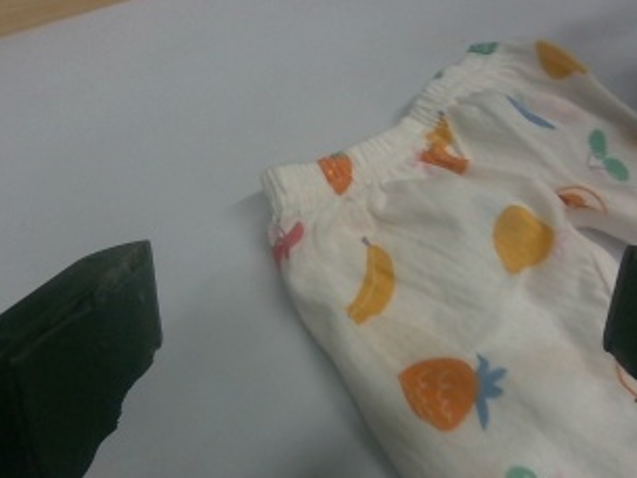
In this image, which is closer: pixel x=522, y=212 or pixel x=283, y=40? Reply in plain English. Pixel x=522, y=212 is closer to the camera.
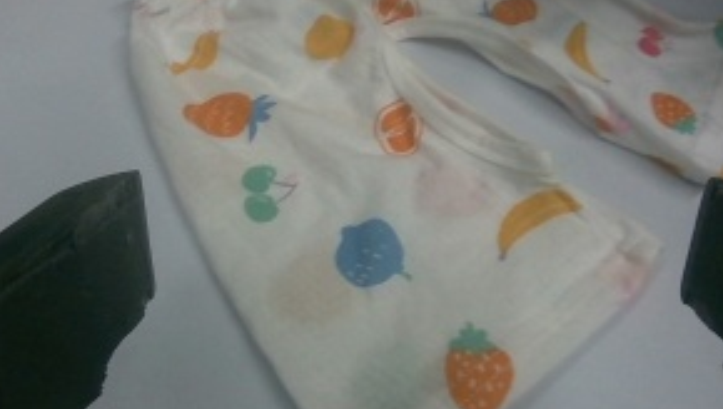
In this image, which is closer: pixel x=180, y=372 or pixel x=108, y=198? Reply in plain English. Pixel x=108, y=198 is closer to the camera.
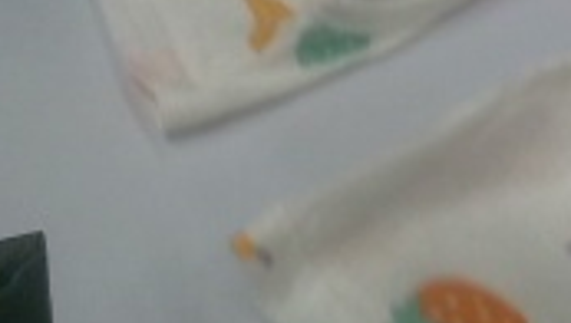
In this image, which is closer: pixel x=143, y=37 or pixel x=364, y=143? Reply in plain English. Pixel x=364, y=143 is closer to the camera.
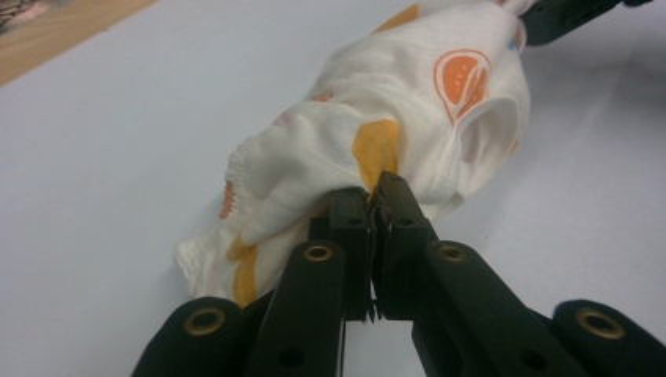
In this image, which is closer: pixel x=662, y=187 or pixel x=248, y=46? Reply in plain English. Pixel x=662, y=187 is closer to the camera.
